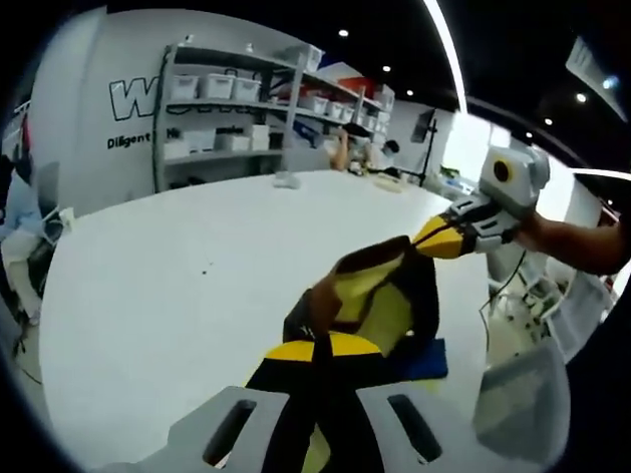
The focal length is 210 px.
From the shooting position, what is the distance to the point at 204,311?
0.324 metres

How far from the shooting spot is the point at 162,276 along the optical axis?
363 mm

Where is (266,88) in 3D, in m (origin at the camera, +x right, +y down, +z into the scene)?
(-0.687, -2.045, 2.379)

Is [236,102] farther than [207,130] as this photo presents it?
No

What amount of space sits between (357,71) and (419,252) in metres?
4.799

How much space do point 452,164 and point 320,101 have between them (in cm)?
376.1

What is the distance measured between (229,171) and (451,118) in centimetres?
523.4

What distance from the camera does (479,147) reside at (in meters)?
3.755

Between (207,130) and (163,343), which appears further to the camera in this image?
(207,130)

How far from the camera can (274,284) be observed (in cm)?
42.5

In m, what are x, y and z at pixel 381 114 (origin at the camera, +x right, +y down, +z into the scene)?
(1.480, -2.744, 4.072)

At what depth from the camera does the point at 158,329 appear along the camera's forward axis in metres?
0.259

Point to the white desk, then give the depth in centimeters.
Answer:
(174, 308), 30.8 centimeters

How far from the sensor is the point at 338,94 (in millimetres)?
3118

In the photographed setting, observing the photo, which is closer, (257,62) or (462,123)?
(257,62)

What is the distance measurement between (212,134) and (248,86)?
0.640m

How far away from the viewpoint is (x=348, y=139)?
164.6cm

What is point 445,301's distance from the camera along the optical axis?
0.451m
